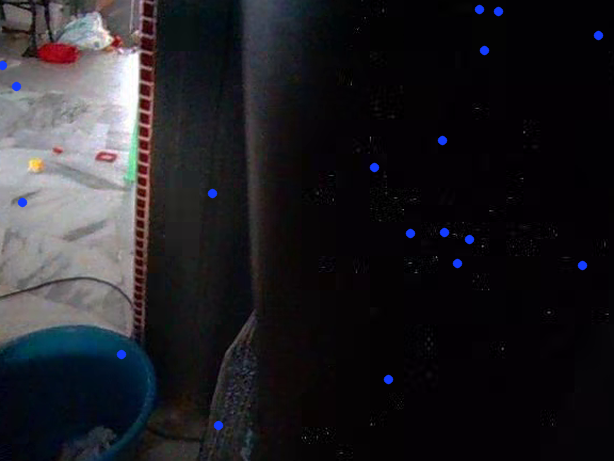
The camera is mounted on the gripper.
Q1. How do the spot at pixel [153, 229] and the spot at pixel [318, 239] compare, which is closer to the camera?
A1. Going with the spot at pixel [318, 239].

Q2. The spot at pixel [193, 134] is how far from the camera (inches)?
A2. The spot at pixel [193, 134] sits about 23 in away.

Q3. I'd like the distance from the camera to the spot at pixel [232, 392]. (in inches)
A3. About 3 in from the camera.

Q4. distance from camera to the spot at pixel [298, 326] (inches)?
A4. 3 in, roughly.

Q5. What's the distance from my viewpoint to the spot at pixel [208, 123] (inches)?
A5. 23 in or so.

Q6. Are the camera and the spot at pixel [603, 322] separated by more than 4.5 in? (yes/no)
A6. No.

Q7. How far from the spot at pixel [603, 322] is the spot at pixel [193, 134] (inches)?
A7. The distance is about 23 in.

